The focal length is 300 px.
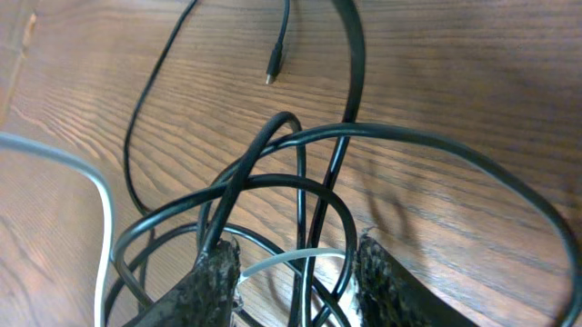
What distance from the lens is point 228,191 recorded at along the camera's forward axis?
0.088 m

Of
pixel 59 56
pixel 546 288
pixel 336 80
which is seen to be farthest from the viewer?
pixel 59 56

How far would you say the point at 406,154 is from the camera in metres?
0.179

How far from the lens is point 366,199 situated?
0.188m

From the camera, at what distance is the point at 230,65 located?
27.6 centimetres

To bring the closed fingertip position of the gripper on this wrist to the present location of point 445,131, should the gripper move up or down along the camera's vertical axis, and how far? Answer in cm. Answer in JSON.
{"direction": "up", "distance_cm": 5.3}

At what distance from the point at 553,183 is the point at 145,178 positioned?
33.5cm

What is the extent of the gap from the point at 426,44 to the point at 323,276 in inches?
6.41

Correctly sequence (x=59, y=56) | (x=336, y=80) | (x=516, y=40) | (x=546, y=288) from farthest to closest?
1. (x=59, y=56)
2. (x=336, y=80)
3. (x=516, y=40)
4. (x=546, y=288)

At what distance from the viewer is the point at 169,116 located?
314mm

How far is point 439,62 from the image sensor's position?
0.580 ft

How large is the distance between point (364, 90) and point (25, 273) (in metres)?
0.564

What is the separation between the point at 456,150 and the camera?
0.160 m

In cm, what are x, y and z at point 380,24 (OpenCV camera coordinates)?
(6.3, -9.5, 20.2)

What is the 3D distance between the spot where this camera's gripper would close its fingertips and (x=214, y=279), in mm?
28

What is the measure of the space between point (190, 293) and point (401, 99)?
0.168 meters

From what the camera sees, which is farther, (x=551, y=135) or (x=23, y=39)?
(x=23, y=39)

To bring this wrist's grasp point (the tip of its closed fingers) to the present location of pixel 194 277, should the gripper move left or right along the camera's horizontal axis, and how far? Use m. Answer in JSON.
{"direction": "left", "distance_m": 0.022}

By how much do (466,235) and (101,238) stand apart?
1.236 ft

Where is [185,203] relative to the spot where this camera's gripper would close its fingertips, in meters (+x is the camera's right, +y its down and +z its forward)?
(-0.033, -0.021, 0.001)

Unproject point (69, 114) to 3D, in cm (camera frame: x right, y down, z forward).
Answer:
(-34.3, -7.4, 45.8)

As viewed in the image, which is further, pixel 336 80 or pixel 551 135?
pixel 336 80

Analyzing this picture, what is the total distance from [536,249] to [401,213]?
0.063 m

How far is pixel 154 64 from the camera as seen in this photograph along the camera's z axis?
0.348m

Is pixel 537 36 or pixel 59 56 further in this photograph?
pixel 59 56

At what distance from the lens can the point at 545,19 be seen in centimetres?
15.2

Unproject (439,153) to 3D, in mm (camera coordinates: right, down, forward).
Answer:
(87, -5, 170)
